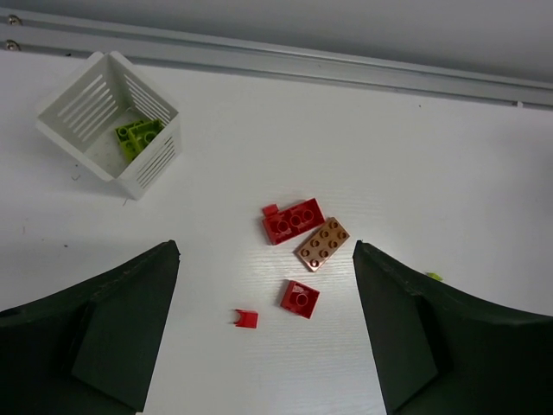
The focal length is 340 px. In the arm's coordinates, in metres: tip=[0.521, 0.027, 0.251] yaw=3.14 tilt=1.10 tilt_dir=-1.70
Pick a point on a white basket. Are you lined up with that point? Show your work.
White basket: pixel (106, 95)
Going straight down, the gripper lands at: (221, 270)
Offset right in the image ≈ -0.116 m
Offset up in the image ≈ 0.156 m
Image right, in the arm's axes = (cos(yaw), sin(yaw)) = (cos(3.14), sin(3.14)) = (-1.000, 0.002)
Image up, in the arm's axes = (-sin(yaw), cos(yaw)) = (-0.002, -1.000)
Move = offset right × image right + offset up × image up = -0.116 × (-1.000, 0.002) + 0.156 × (-0.002, -1.000) = (0.116, -0.156) m
New position = tip + move = (0.521, 0.027) + (0.116, -0.156) = (0.637, -0.129) m
Length of the move = √(0.116² + (-0.156)²) = 0.194 m
Lined up (within 0.02 m)? 0.194 ≥ 0.02, so no
